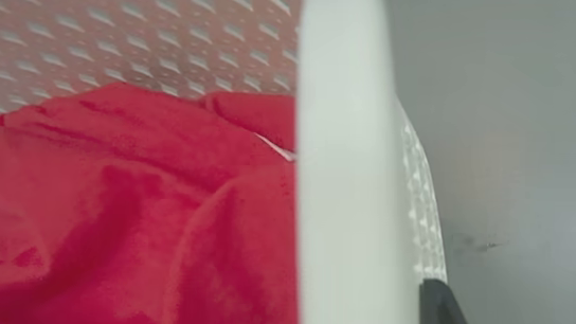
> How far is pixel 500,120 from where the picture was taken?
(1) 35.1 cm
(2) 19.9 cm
(2)
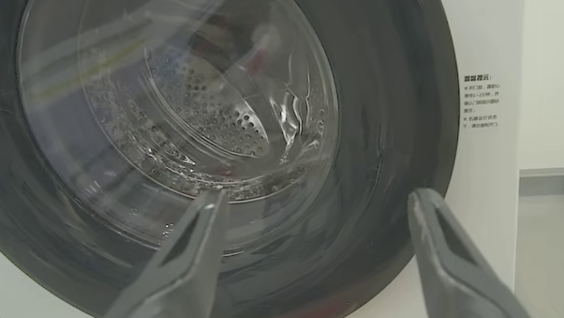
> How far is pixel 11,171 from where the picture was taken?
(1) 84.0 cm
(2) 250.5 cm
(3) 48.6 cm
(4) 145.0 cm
(3)
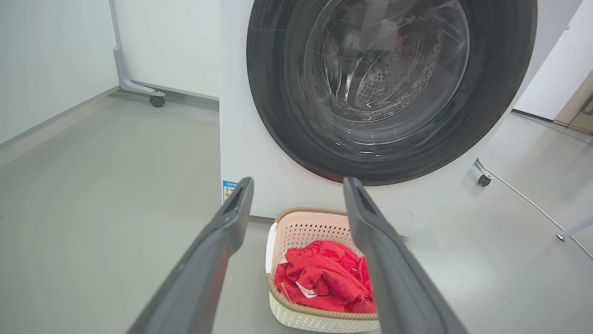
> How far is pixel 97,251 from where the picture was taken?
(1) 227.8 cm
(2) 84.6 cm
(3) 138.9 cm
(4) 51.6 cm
(4)
